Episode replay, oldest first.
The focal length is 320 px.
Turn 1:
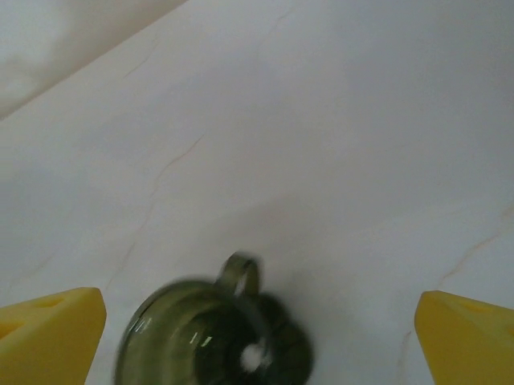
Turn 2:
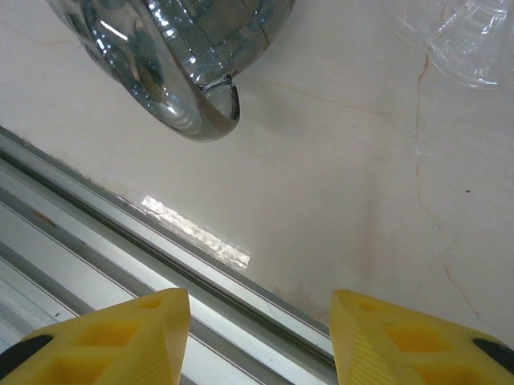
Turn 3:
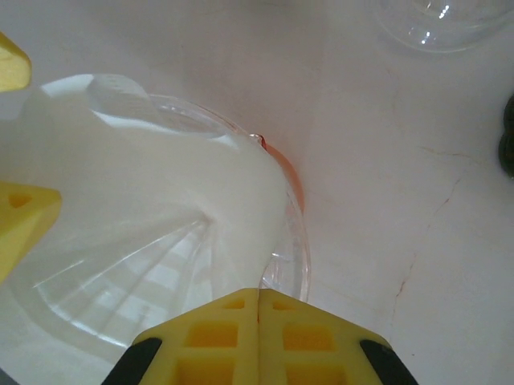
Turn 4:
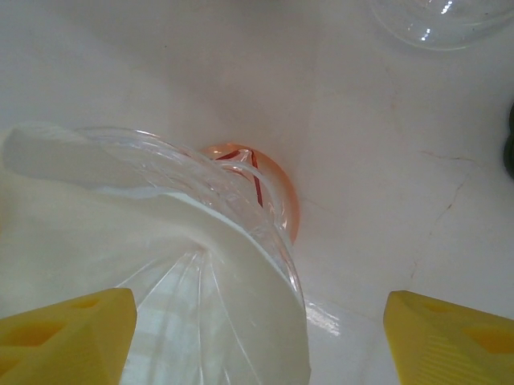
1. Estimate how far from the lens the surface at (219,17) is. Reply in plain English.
It's 231 mm away.
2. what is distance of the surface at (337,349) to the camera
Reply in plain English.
Estimated at 249 mm.
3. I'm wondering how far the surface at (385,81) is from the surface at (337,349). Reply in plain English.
Straight line: 207 mm.
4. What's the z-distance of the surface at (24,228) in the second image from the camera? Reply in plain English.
I'd estimate 185 mm.
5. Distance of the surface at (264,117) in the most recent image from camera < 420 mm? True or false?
True.
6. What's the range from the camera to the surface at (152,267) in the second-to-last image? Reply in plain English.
The camera is 145 mm from the surface at (152,267) in the second-to-last image.
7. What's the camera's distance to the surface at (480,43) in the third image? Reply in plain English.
I'd say 223 mm.
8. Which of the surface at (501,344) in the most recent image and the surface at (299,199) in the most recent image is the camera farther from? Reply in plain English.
The surface at (299,199) in the most recent image.
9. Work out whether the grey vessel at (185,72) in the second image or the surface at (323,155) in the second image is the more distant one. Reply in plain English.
The surface at (323,155) in the second image, by depth.
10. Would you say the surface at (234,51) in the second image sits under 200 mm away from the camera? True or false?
True.
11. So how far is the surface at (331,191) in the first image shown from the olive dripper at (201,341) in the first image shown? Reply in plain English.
Best guess: 146 mm.
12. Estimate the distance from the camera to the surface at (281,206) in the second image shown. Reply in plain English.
144 mm, roughly.
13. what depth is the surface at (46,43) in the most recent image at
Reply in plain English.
Maybe 253 mm.
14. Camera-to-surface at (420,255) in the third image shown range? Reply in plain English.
Estimated at 241 mm.
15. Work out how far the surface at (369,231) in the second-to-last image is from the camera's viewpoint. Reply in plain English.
Close to 246 mm.
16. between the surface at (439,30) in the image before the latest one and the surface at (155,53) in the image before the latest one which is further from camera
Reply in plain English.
The surface at (155,53) in the image before the latest one sits farther back.
